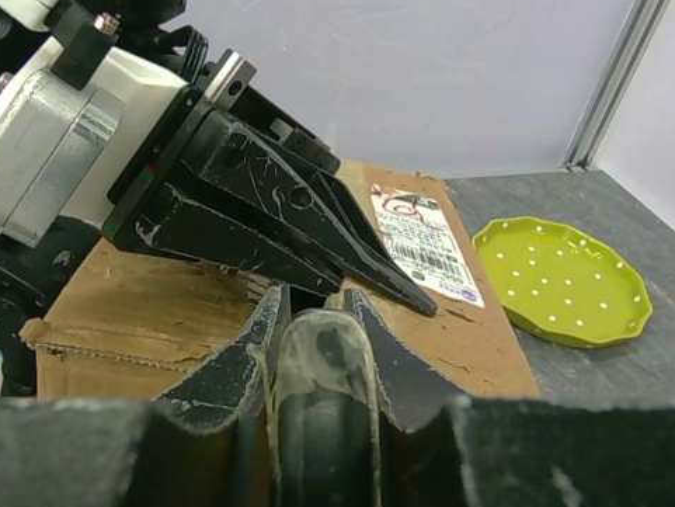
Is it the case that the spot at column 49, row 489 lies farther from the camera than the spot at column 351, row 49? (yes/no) no
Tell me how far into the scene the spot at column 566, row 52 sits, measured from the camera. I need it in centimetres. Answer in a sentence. I'd estimate 78.1 centimetres.
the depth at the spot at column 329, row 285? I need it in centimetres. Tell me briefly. Depth: 22.1 centimetres.
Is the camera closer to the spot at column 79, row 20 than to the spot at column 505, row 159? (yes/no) yes
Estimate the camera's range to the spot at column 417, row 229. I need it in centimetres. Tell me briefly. Maybe 32.7 centimetres.
